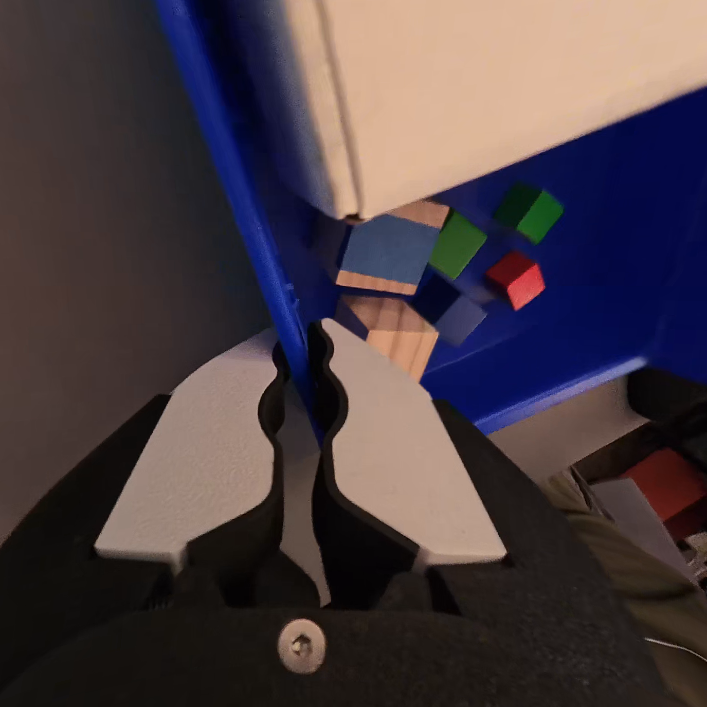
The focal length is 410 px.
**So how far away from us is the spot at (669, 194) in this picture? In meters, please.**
0.212 m.

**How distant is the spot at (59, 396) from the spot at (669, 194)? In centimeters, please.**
30.6 cm.

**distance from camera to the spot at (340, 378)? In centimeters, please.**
10.1 cm.

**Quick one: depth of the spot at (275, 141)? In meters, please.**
0.117 m.

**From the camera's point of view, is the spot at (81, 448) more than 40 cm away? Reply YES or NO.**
NO.

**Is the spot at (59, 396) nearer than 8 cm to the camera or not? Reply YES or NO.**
NO.

